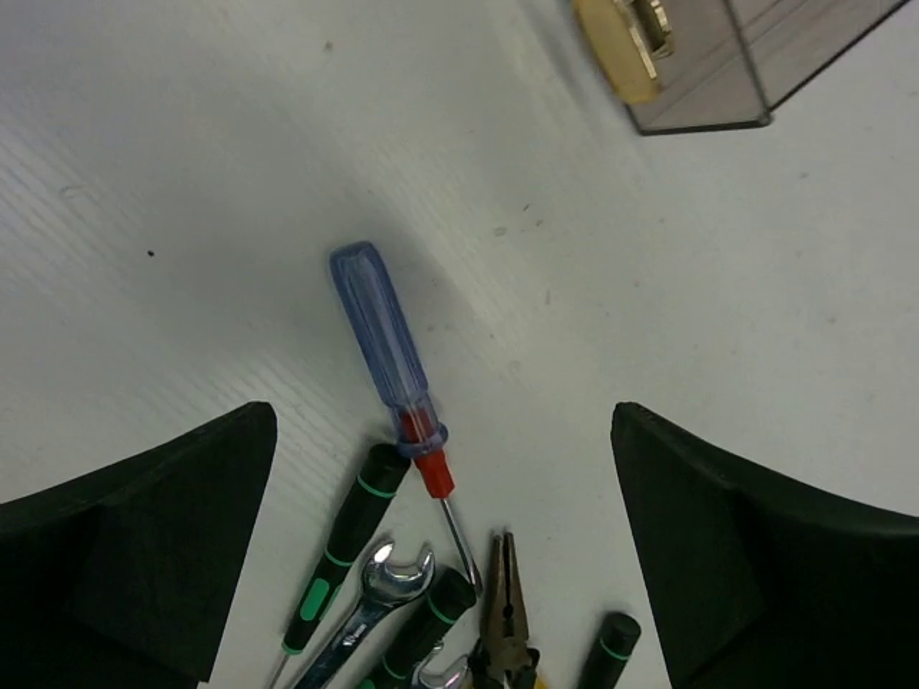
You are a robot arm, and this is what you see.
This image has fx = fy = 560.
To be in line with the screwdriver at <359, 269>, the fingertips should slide 0.030 meters left.
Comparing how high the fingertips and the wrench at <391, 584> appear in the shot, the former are higher.
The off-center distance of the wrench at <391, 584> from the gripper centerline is 0.026 meters left.
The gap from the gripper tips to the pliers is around 0.177 meters.
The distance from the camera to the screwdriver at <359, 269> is 0.193 meters.
